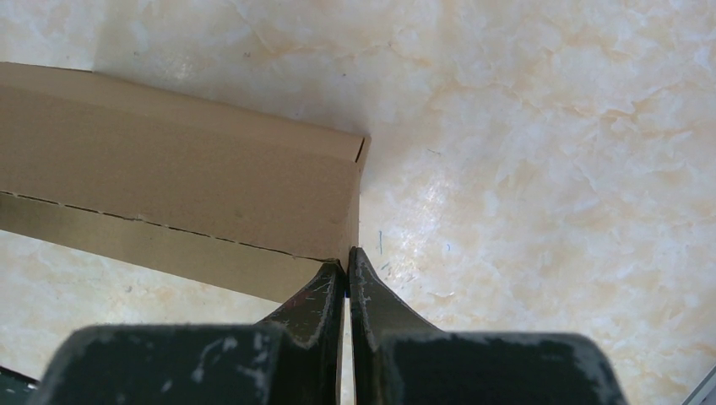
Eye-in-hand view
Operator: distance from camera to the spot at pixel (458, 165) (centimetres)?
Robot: roughly 33.5 cm
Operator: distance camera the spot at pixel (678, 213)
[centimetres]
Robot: roughly 33.7 cm
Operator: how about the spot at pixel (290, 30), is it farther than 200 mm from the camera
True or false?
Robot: true
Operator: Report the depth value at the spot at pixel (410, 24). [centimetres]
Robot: roughly 30.6 cm
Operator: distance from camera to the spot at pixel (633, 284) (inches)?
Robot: roughly 14.1 in
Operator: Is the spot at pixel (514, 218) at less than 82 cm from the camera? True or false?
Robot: true
